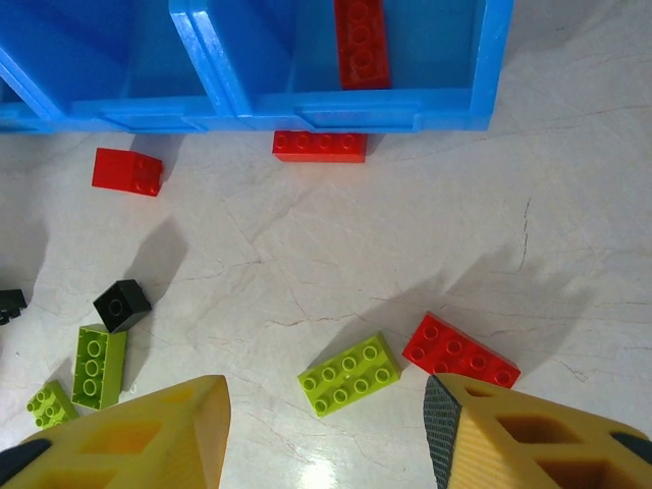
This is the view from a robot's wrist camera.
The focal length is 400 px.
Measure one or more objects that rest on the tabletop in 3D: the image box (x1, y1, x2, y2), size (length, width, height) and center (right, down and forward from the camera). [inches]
black toy brick: [94, 280, 152, 333]; [1.4, 1.4, 1.0]; [-6.4, 2.0, 12.8] in

